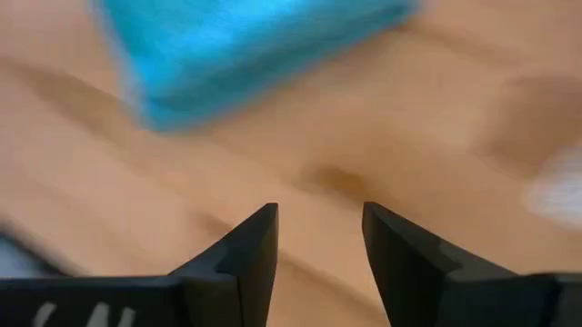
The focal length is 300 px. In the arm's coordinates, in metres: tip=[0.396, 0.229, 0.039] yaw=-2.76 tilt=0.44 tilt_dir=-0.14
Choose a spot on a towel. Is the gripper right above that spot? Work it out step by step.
Towel: at (245, 54)
Spot straight below the gripper: (348, 189)
Gap right in the picture ≈ -0.055 m
Gap up in the picture ≈ 0.069 m
Picture right, in the arm's axes = (cos(yaw), sin(yaw)) = (cos(-2.76), sin(-2.76)) = (-0.928, -0.372)
Picture up, in the arm's axes = (-sin(yaw), cos(yaw)) = (0.372, -0.928)
Move = gap right · picture right + gap up · picture up = -0.055 · (-0.928, -0.372) + 0.069 · (0.372, -0.928) = (0.077, -0.044) m
Goal = tip + move = (0.396, 0.229) + (0.077, -0.044) = (0.473, 0.185) m
Length of the move = √(0.077² + (-0.044)²) = 0.089 m
Lined up (within 0.02 m)? 0.089 ≥ 0.02, so no
